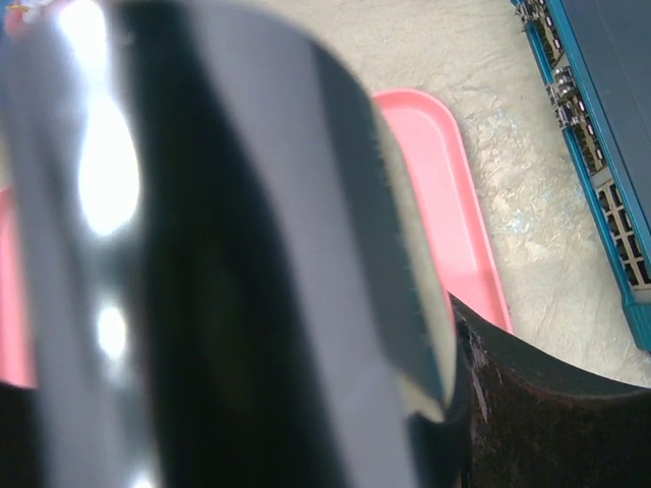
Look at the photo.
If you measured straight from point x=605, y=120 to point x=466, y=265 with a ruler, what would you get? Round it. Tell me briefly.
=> About 0.10 m.
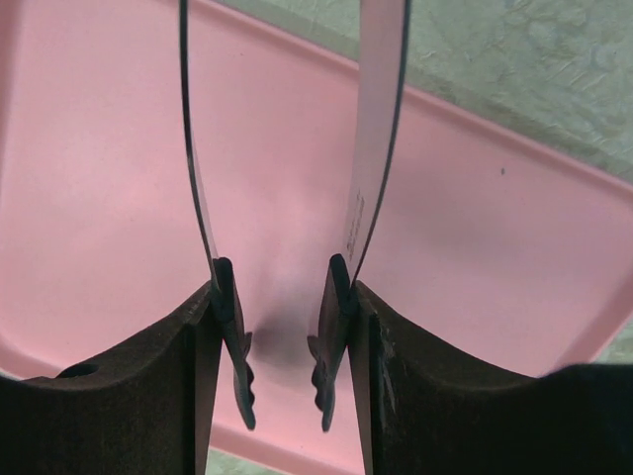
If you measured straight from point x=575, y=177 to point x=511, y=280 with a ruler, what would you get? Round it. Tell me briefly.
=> About 0.05 m.
